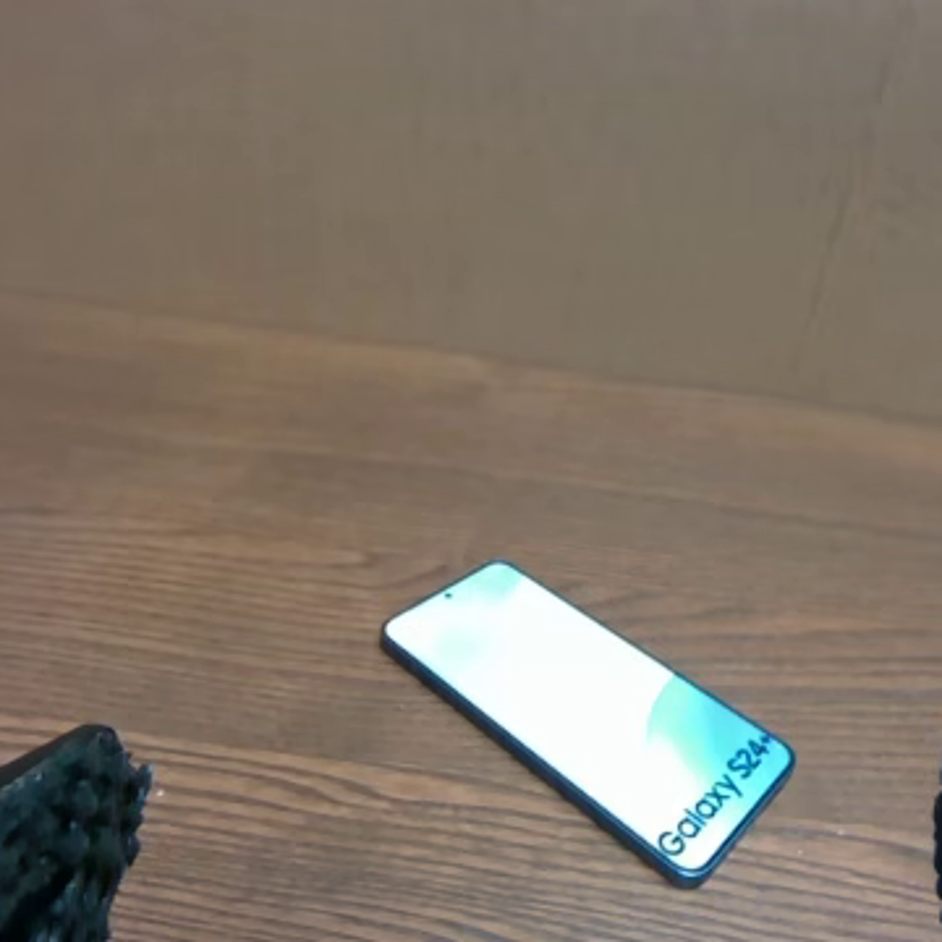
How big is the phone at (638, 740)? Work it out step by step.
Actual size ≈ 15.7 cm
Edge pixels: (449, 587), (748, 829)
Size in the image = √((748 − 449)² + (829 − 587)²) = 385 px
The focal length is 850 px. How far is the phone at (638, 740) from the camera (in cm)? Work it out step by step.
Distance from the camera = focal length × actual size / size in the image = 850 × 15.7 / 385 = 34.7 cm
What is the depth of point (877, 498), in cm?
51.1
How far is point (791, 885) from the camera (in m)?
0.277
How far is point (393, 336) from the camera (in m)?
0.625
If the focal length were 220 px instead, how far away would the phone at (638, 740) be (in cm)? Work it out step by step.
Distance from the camera = focal length × actual size / size in the image = 220 × 15.7 / 385 = 9.0 cm
